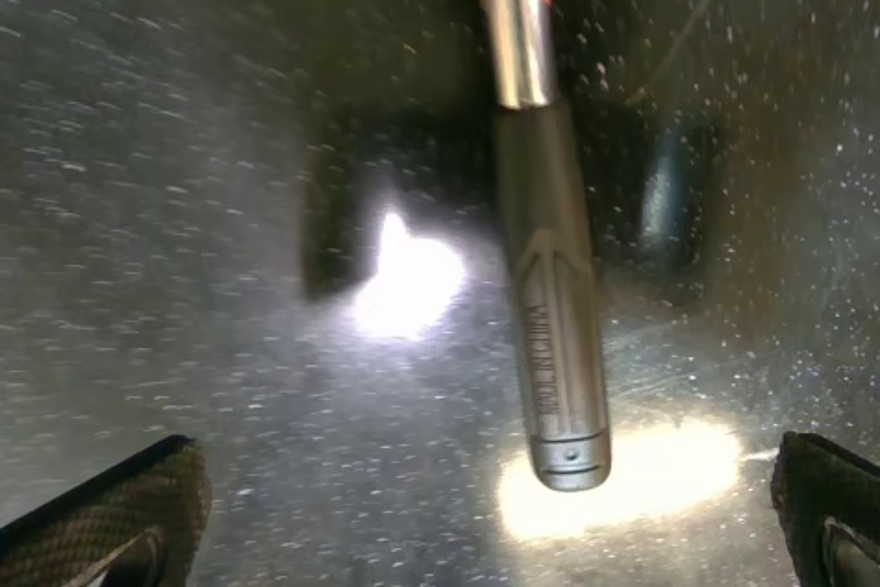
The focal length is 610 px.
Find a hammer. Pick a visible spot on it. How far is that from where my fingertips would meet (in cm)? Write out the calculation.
Where the fingertips would meet: at (493, 445), depth ≈ 9.9 cm
Hammer: at (540, 291), depth ≈ 11.5 cm
Ahead = object depth − fingertip depth = 11.5 − 9.9 = 1.6 cm
Right of the fingertips ≈ 0.9 cm
Down from the fingertips ≈ -2.4 cm
Straight-line distance = √(ahead² + right² + down²) = √(1.6² + 0.9² + (-2.4)²) = 3.0 cm
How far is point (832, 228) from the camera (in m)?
0.120
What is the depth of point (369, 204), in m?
0.124
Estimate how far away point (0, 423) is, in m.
0.153
